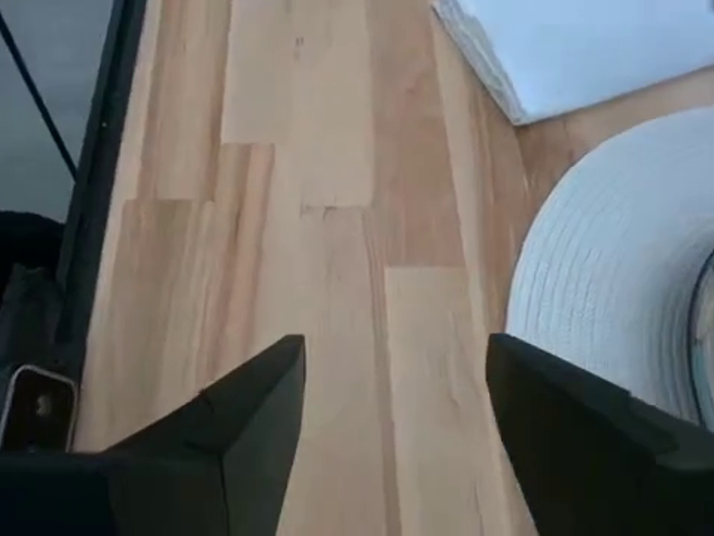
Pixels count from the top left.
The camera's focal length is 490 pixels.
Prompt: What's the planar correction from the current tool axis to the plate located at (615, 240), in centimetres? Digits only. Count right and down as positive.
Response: +13.6, +2.2

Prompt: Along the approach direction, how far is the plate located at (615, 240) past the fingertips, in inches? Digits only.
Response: 6.3

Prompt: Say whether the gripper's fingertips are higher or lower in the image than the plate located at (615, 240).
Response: lower

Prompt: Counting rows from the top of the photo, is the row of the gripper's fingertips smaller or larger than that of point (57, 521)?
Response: smaller

